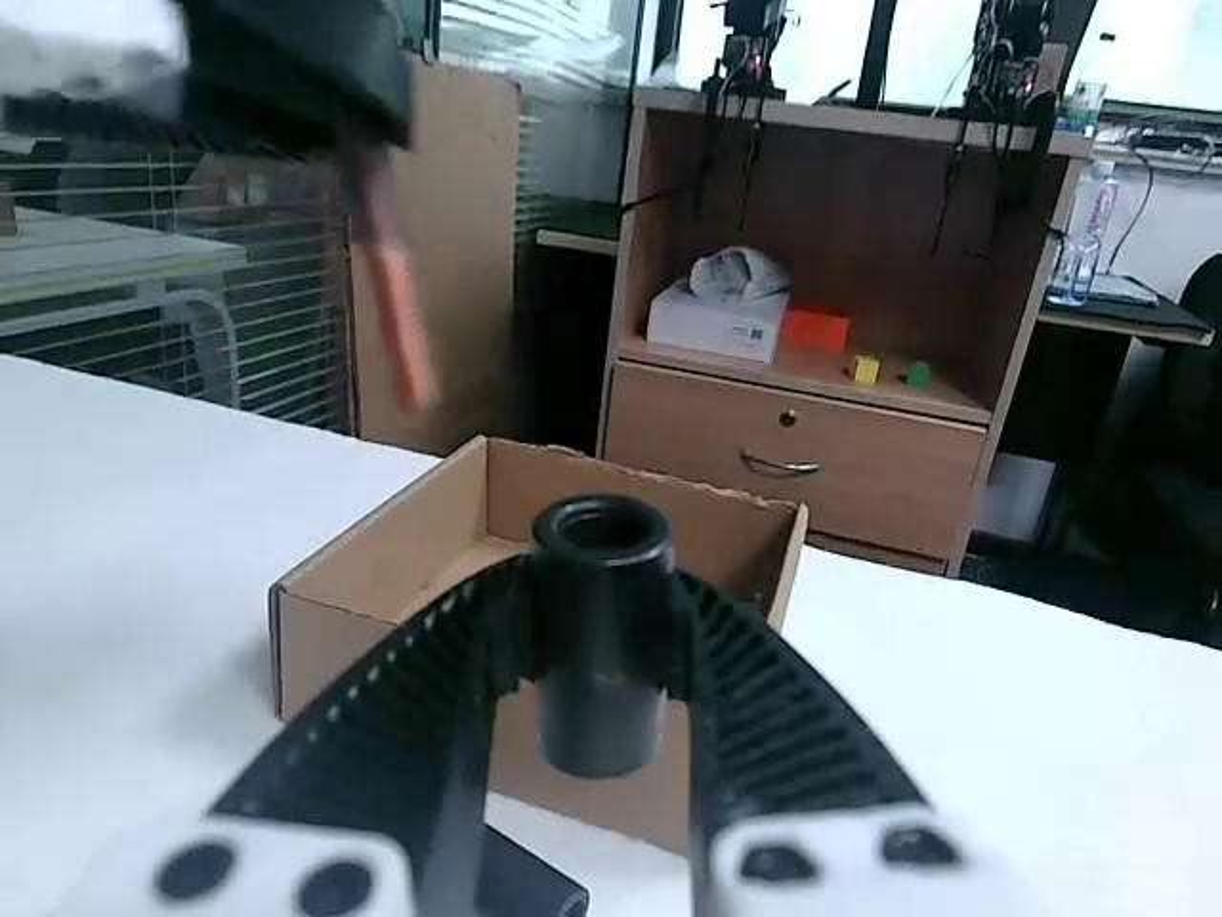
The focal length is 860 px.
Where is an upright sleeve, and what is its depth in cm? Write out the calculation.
Location: (600, 658)
Edges: (604, 778), (608, 494)
Span in pixels = √((608 − 604)² + (778 − 494)²) = 284 px
Real span ≈ 4.1 cm
Depth = focal length × real span / span in pixels = 860 × 4.1 / 284 = 12.4 cm
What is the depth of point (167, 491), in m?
0.433
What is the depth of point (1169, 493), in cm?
157.8
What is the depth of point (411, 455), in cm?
50.8
